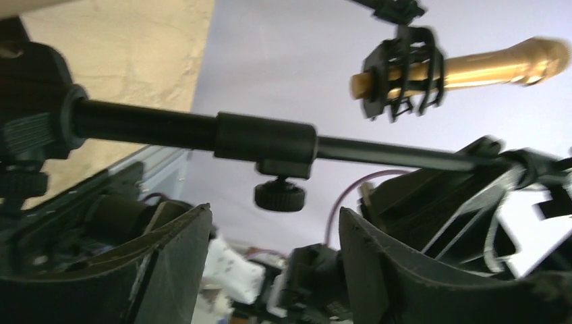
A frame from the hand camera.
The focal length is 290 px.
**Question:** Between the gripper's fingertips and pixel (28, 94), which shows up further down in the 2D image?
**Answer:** The gripper's fingertips

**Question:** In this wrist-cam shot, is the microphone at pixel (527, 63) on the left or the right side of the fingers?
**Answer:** Right

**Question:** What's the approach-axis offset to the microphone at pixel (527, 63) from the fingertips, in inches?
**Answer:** 7.6 inches

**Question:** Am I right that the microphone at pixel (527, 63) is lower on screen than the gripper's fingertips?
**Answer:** No

